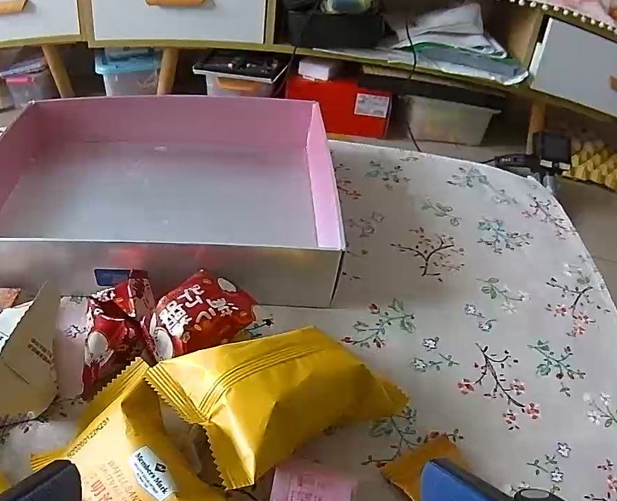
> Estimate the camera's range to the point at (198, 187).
400 millimeters
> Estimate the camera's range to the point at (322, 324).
310 millimeters
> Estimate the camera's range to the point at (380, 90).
1101 millimeters
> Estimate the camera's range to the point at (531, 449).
261 millimeters
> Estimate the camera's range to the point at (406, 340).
310 millimeters
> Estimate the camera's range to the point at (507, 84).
1015 millimeters
